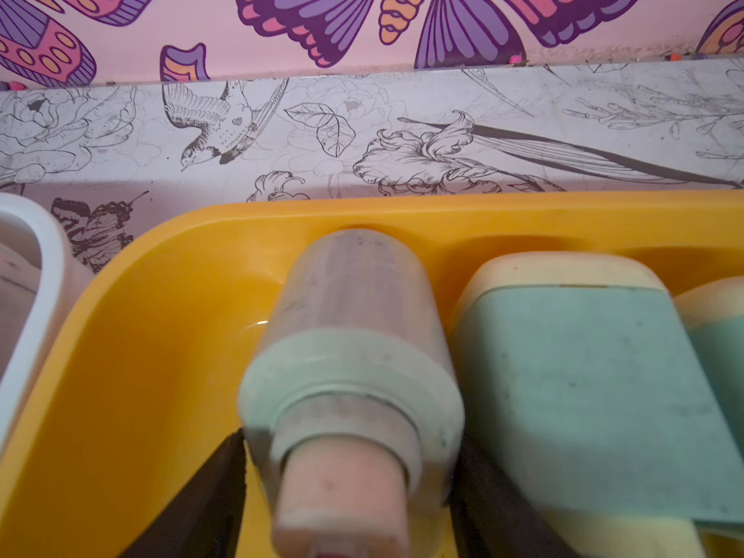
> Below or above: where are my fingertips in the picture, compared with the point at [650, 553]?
above
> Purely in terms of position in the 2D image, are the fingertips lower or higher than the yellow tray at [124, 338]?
lower
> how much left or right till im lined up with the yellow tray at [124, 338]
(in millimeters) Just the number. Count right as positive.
-83
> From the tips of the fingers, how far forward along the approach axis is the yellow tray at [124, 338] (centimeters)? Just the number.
3.0
